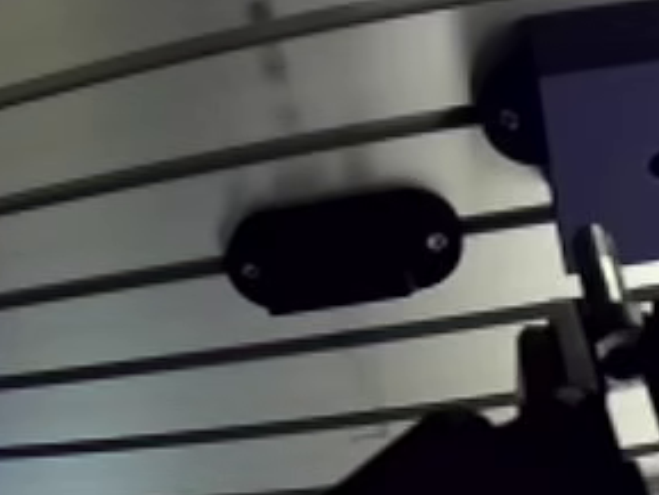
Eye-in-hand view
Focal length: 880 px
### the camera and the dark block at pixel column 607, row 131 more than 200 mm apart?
Yes

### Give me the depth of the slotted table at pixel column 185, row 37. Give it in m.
Roughly 0.343 m from the viewpoint.

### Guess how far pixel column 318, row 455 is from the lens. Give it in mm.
453 mm or so.

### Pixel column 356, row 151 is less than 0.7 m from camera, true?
Yes

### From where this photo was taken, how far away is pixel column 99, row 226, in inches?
Looks like 15.6 in.

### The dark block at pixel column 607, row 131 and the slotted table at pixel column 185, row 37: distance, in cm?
It's about 17.2 cm.

